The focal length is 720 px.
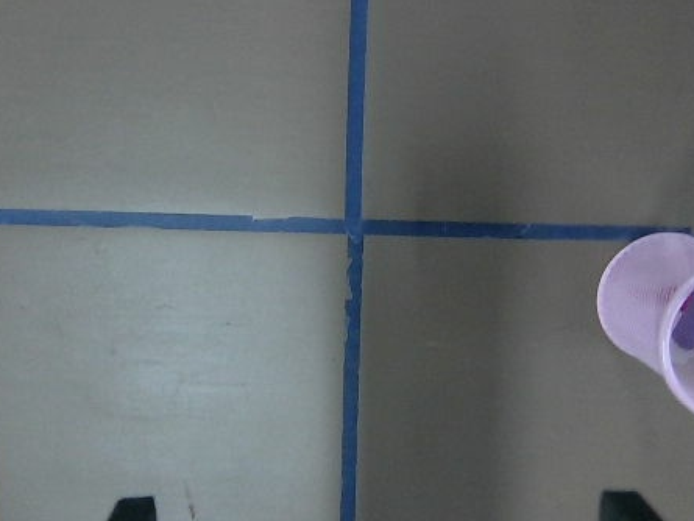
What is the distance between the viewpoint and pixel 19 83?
430 mm

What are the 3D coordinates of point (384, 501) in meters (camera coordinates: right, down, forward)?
(0.024, 0.158, 0.479)

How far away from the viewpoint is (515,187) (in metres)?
0.446

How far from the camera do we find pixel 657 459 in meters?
0.478

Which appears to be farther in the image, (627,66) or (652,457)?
(652,457)

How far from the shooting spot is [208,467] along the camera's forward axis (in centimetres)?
47.3

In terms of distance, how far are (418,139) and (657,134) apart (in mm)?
144

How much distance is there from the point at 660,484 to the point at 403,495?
0.167m

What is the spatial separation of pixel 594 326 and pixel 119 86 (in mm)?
329

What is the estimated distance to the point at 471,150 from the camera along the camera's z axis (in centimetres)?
44.2

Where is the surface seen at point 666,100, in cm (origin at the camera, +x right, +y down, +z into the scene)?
(19.1, -9.6, 44.0)

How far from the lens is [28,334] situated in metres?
0.456

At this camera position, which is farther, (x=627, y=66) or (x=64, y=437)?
(x=64, y=437)

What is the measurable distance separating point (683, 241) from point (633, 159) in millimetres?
57

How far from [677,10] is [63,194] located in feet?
1.264

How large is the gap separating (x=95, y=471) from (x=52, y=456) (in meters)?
0.030

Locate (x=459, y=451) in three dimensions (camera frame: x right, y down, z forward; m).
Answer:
(0.073, 0.124, 0.474)

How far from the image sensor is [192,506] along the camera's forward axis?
47.7 centimetres

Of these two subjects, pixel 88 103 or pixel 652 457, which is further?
pixel 652 457

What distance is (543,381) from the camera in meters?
0.467

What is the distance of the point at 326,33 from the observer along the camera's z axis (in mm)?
429
